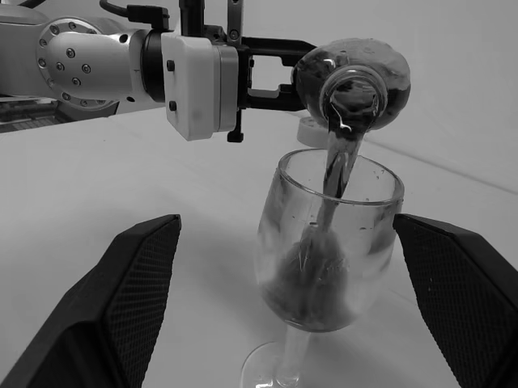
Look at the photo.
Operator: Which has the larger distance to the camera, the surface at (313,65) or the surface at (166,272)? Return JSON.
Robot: {"value": "surface at (313,65)"}
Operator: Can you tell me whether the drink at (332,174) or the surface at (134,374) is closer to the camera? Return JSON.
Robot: {"value": "surface at (134,374)"}
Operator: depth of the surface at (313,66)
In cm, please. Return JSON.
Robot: {"value_cm": 15.6}
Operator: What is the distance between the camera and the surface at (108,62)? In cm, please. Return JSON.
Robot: {"value_cm": 19.4}
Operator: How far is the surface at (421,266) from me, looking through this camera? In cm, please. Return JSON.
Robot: {"value_cm": 8.8}
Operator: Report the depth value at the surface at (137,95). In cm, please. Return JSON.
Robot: {"value_cm": 20.9}
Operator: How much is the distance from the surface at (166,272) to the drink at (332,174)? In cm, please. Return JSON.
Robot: {"value_cm": 9.9}
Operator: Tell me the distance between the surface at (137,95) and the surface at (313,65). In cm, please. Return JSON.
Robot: {"value_cm": 11.8}
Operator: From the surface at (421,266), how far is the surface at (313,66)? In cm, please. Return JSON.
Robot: {"value_cm": 10.8}
